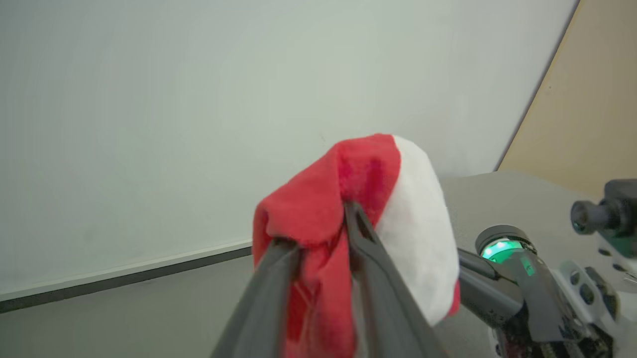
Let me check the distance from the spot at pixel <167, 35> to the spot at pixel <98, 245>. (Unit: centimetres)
53.3 centimetres.
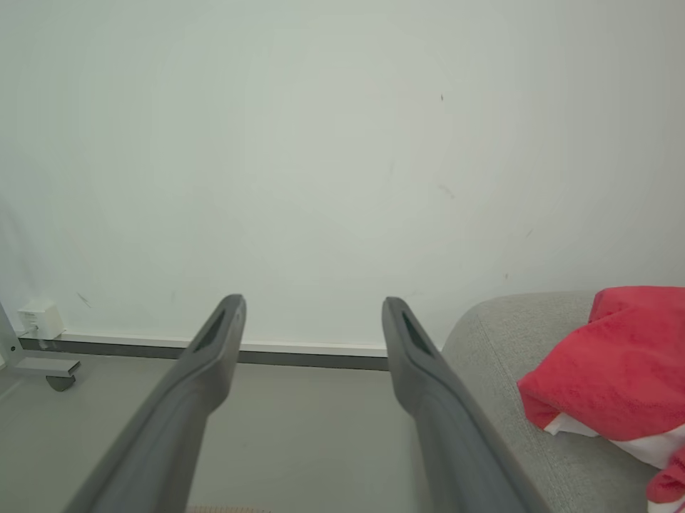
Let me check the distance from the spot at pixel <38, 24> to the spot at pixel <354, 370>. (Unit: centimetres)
97.9 centimetres.
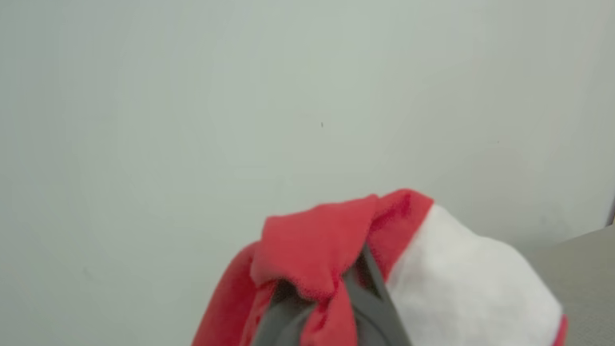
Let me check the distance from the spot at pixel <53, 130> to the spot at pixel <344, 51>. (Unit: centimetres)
48.3 centimetres.
